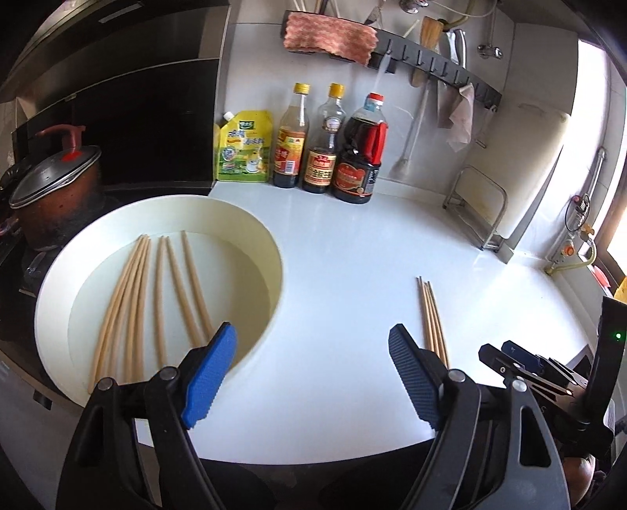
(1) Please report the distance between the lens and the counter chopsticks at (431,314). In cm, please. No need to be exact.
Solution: Somewhere near 32 cm.
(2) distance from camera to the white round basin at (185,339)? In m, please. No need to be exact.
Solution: Maybe 0.20 m.
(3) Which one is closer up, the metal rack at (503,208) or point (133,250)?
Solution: Point (133,250) is nearer.
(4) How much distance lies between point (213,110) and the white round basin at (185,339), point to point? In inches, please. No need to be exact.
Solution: Roughly 17 in in a straight line.
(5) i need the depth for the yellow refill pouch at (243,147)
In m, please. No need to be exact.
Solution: Its depth is about 0.50 m.
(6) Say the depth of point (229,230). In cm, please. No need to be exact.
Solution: Point (229,230) sits about 31 cm away.
